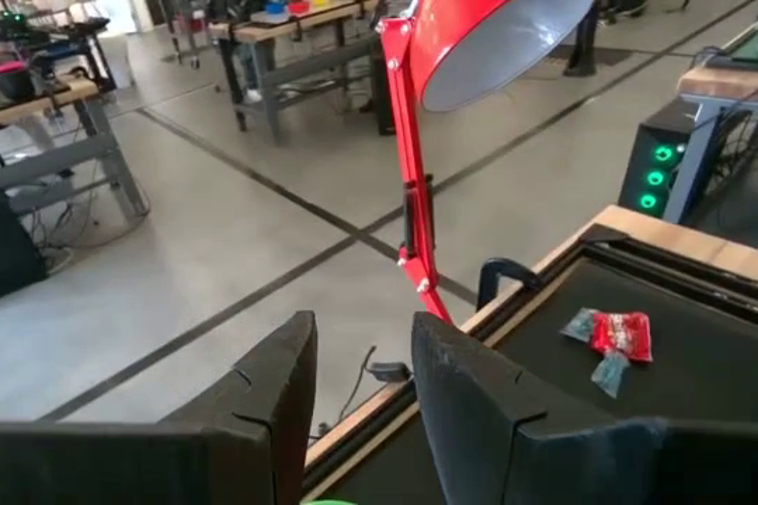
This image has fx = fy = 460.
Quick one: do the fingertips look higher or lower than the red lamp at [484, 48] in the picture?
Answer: In the picture, the fingertips appear lower than the red lamp at [484, 48].
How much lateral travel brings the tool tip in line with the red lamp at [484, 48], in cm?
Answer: 10 cm right, more or less.
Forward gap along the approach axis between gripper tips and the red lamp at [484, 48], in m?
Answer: 0.24 m more.
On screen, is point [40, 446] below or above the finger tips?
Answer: In the picture, point [40, 446] is below the finger tips.
